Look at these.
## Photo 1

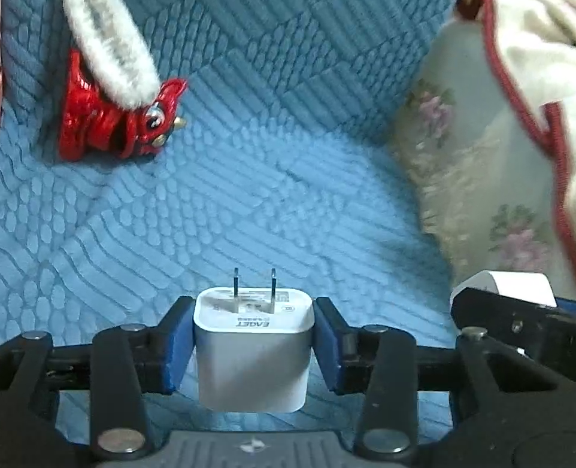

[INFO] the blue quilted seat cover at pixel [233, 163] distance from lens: 13.5 in
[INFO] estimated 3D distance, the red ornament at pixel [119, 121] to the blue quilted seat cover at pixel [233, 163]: 3.9 in
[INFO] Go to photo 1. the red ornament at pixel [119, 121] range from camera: 10.7 in
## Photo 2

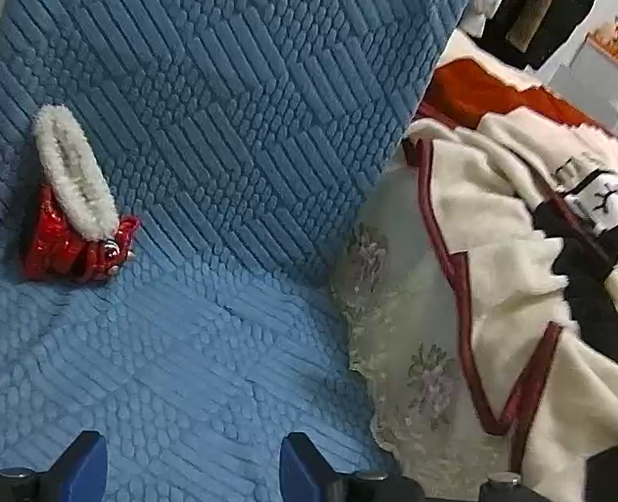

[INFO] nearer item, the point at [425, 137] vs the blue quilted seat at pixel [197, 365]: the blue quilted seat at pixel [197, 365]
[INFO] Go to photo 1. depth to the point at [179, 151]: 12.9 in
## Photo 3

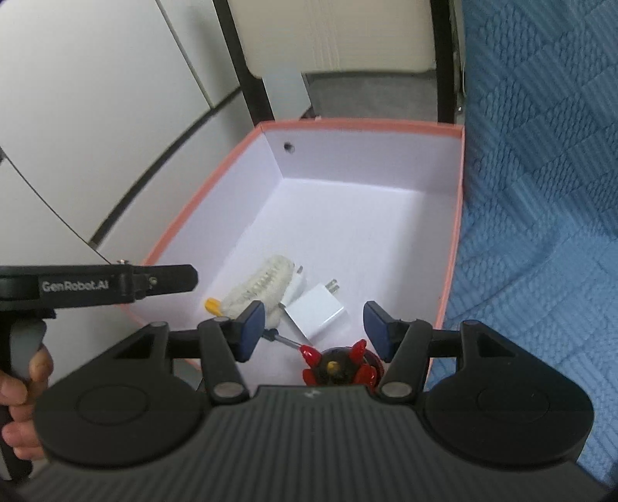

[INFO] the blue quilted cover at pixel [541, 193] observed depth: 11.6 in
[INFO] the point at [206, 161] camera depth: 21.8 in
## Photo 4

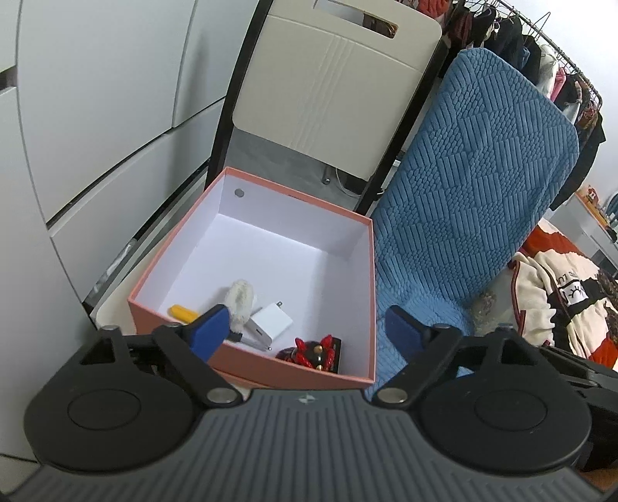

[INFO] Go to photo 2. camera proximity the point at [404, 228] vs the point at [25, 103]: the point at [25, 103]
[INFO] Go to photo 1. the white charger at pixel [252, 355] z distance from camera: 5.2 in
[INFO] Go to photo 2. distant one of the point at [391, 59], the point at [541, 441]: the point at [391, 59]
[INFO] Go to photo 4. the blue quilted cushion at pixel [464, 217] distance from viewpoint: 21.2 in
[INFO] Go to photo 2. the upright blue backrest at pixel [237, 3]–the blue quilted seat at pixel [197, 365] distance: 11.2 in
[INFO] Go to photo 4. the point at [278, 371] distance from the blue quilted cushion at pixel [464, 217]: 18.4 in
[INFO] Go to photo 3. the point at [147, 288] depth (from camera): 5.5 in
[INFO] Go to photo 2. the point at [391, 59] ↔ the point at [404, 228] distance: 6.1 in
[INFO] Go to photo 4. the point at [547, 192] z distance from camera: 18.0 in
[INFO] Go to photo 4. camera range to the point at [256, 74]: 18.6 in
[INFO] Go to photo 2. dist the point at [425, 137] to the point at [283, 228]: 6.6 in
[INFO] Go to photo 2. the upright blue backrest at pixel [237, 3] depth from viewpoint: 17.3 in
